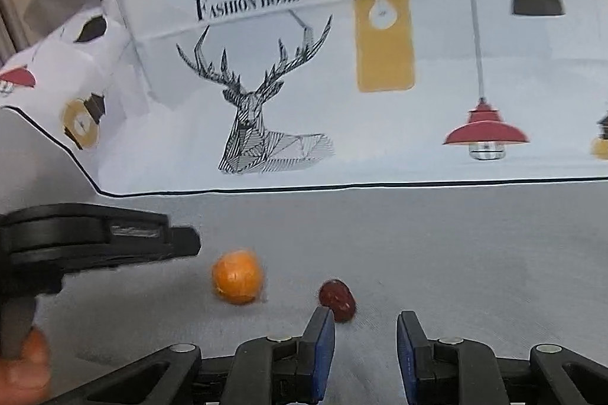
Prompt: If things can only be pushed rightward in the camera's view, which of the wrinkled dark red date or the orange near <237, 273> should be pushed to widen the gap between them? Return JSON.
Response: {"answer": "the wrinkled dark red date"}

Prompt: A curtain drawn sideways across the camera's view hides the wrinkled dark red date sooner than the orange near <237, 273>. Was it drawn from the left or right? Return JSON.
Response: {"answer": "right"}

